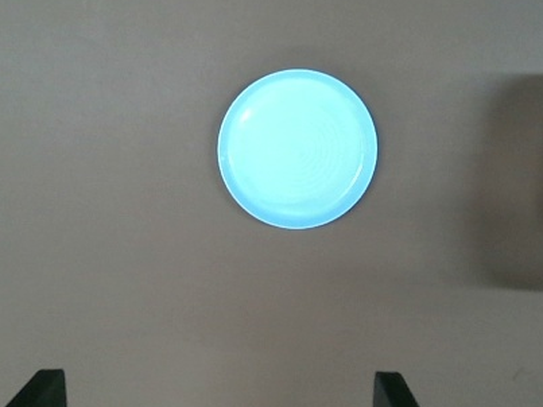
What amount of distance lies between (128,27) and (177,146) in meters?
0.15

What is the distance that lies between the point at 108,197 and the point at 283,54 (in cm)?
27.5

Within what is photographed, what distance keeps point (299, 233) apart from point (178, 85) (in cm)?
23.2

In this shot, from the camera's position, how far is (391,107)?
0.62 m

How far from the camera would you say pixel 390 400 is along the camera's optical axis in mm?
133

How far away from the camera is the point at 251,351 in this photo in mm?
666

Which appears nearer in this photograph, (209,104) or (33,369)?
(209,104)

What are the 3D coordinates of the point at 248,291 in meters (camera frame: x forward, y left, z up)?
(0.655, 0.029, -0.111)

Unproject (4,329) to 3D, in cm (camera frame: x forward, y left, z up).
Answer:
(66.8, 35.0, -16.5)

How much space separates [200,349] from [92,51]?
393 millimetres

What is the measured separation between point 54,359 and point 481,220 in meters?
0.57

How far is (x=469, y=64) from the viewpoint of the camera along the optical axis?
61.4 centimetres

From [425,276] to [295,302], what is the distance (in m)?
0.16

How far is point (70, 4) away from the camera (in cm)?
61.2

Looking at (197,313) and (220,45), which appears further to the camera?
(197,313)

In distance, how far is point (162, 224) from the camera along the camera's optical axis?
2.119ft

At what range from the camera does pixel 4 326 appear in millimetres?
667

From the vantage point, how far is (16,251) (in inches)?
25.74

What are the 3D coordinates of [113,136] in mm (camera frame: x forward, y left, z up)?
(632, 193, 82)

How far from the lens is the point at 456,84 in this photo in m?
0.62

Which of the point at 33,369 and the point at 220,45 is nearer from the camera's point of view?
the point at 220,45
